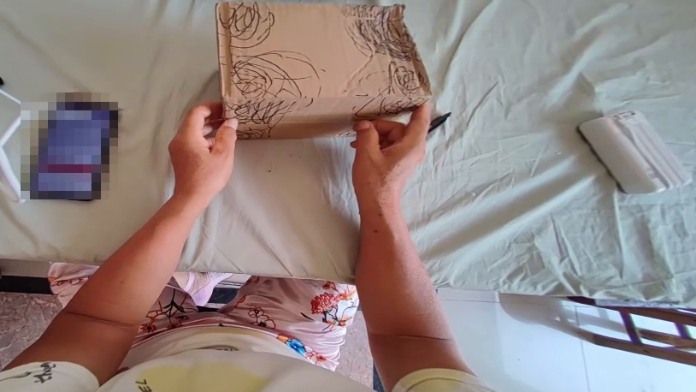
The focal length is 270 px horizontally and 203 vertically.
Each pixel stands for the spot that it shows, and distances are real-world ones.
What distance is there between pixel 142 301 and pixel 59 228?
0.150 m

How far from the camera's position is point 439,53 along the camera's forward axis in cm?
49.3

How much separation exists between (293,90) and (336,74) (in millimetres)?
50

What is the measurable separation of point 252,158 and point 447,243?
288 millimetres

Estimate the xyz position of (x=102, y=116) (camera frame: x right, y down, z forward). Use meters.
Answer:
(-0.307, -0.142, 0.266)

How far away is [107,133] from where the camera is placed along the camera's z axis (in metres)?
0.268

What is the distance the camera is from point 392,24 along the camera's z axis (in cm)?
32.7

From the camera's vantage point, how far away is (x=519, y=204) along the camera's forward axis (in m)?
0.479

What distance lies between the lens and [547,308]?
138.1 centimetres

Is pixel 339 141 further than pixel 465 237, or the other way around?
pixel 465 237

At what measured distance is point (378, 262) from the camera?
332 mm

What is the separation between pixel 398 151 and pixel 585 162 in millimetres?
347

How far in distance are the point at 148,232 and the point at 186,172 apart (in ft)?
0.298

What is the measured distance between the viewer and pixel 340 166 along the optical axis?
384 millimetres

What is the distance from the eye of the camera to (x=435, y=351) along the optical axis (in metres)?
0.315

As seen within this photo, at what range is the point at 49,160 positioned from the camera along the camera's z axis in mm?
232

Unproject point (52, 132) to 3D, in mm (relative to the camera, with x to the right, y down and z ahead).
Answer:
(-360, -111, 234)

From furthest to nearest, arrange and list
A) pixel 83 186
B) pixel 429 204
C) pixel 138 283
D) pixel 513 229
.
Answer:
1. pixel 513 229
2. pixel 429 204
3. pixel 83 186
4. pixel 138 283

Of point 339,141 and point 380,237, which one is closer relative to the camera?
point 380,237

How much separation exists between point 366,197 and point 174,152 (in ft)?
0.696

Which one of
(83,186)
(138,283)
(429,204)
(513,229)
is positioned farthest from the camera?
(513,229)

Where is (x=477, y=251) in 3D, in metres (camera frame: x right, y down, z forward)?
(0.153, 0.096, 0.442)

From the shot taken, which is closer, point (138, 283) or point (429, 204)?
point (138, 283)
